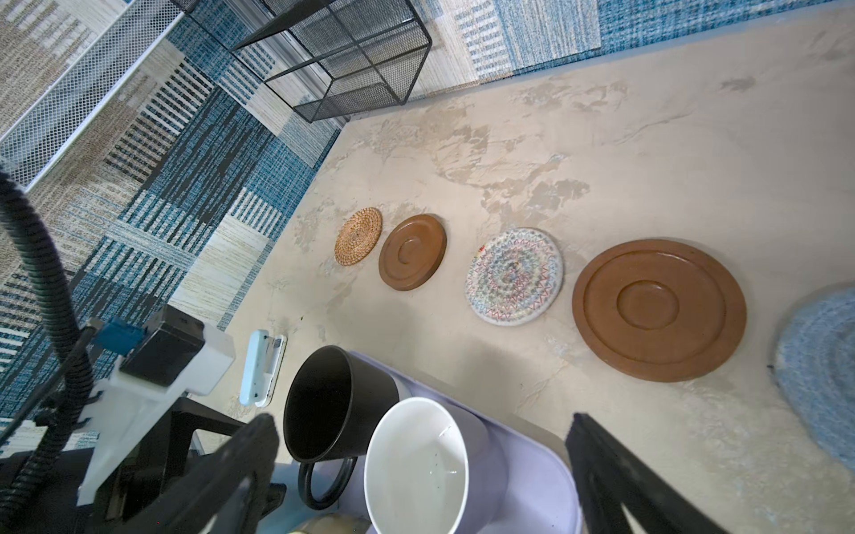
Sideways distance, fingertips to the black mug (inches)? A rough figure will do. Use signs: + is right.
-3
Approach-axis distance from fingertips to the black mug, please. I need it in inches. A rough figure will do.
6
